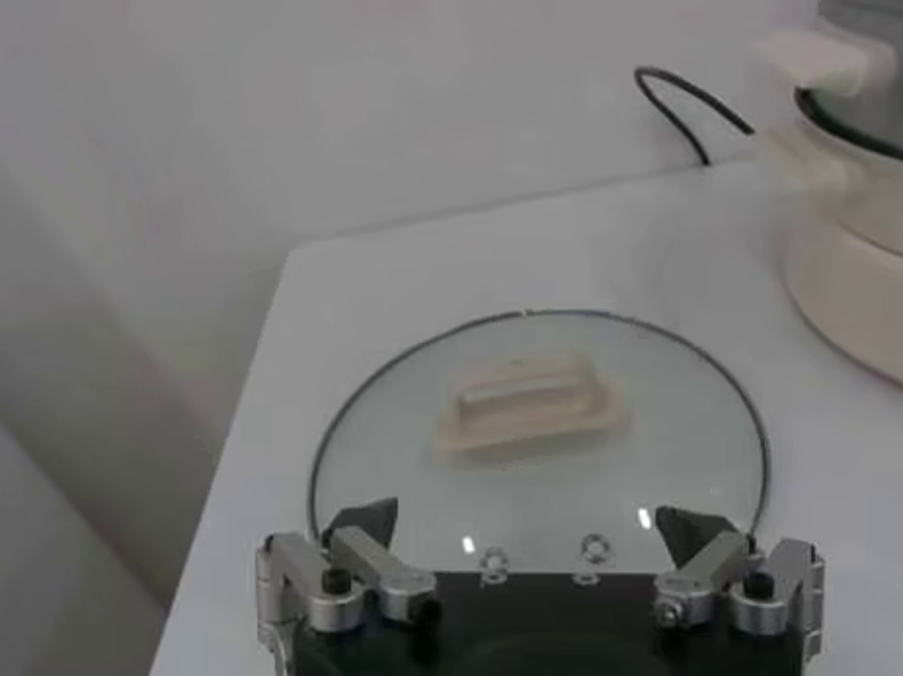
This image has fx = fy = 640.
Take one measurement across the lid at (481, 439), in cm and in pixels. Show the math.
Actual span ≈ 28.4 cm
Edges: (326, 435), (765, 447)
Span in pixels = √((765 - 326)² + (447 - 435)²) = 439 px
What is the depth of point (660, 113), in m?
0.648
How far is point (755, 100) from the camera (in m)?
0.652
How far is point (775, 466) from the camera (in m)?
0.375
